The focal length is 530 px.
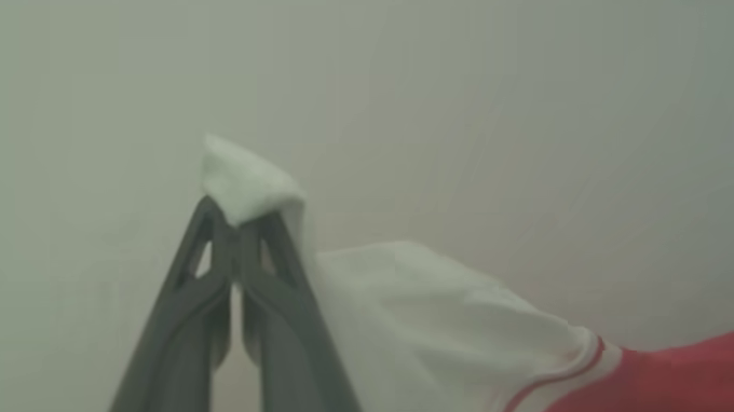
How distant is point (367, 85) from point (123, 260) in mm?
159

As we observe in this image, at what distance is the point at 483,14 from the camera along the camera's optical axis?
12.18 inches

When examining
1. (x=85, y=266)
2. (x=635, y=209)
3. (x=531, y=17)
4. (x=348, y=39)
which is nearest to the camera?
(x=85, y=266)

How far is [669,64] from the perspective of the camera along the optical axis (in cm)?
36.0

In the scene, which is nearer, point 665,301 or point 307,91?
point 307,91

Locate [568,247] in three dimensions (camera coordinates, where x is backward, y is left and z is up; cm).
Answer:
(-35.2, -11.9, -2.4)

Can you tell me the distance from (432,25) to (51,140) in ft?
0.692

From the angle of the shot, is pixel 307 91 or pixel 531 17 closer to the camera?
pixel 307 91

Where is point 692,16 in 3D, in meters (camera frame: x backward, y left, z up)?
(-0.361, -0.199, 0.118)

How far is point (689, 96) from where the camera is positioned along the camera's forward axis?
1.212 ft

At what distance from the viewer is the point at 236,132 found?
269 mm

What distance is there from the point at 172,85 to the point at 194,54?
0.020 meters

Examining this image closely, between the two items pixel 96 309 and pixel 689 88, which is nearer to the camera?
pixel 96 309

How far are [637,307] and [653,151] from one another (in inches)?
3.95

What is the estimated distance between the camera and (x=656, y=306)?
1.285ft

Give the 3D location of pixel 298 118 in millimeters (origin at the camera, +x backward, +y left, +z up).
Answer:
(-279, 36, 47)

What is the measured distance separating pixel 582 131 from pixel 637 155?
44 mm

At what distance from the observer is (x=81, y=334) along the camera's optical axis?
0.255 m

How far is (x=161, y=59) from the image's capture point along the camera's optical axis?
0.249 meters

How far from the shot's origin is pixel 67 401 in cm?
25.8

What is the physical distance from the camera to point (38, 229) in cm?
23.9

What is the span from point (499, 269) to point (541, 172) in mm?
62

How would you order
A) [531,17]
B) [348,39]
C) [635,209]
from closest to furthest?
[348,39]
[531,17]
[635,209]
